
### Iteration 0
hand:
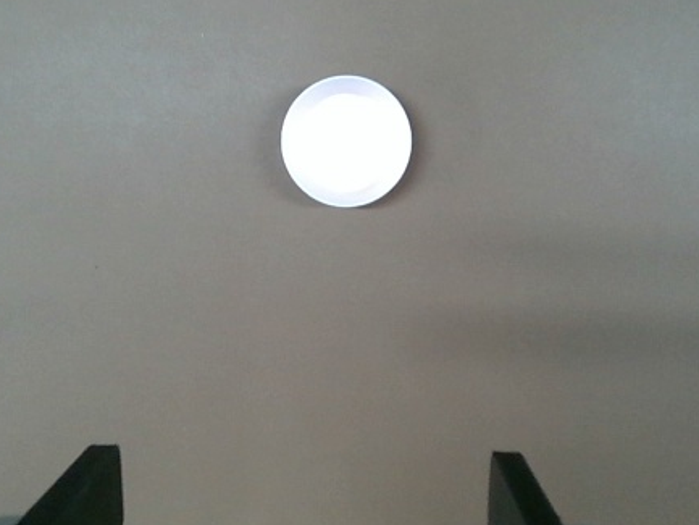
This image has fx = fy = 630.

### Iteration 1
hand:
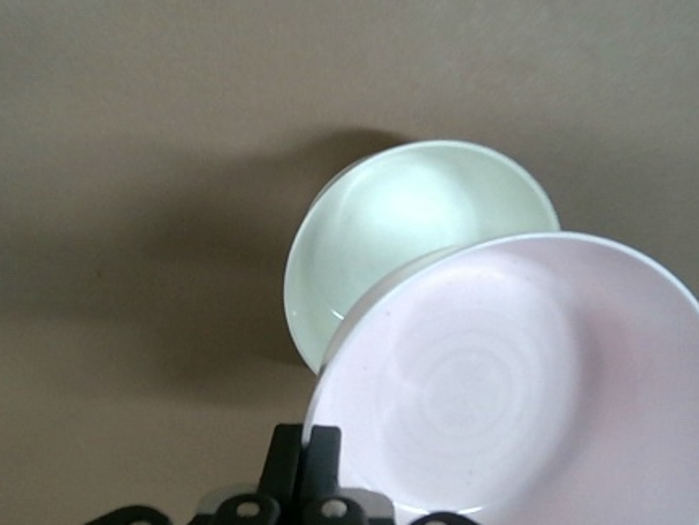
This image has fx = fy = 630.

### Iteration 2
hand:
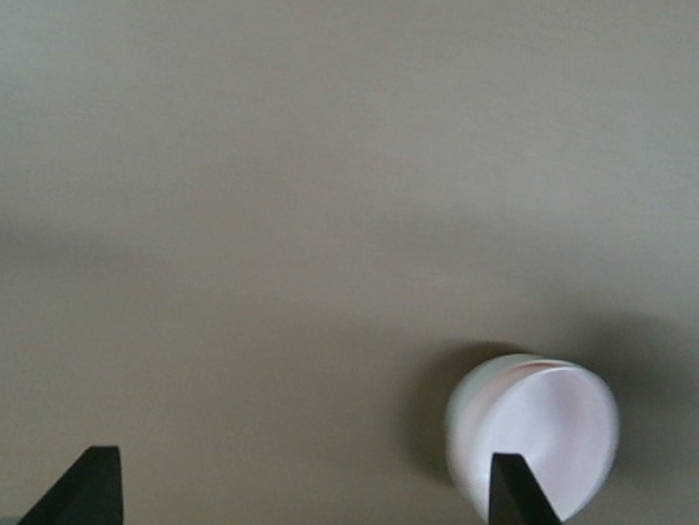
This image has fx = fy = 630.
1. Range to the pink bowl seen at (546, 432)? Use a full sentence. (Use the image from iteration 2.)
The camera sees the pink bowl seen at (546, 432) at a depth of 44.6 cm.
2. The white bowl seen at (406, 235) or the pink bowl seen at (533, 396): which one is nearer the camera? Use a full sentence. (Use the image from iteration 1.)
The white bowl seen at (406, 235) and the pink bowl seen at (533, 396) differ in depth, and the closer of them is the pink bowl.
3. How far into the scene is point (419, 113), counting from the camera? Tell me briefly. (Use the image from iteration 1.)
The range from the camera to point (419, 113) is 27.4 cm.
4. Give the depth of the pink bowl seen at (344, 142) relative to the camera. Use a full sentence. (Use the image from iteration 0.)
The pink bowl seen at (344, 142) has a depth from the camera of 60.8 cm.
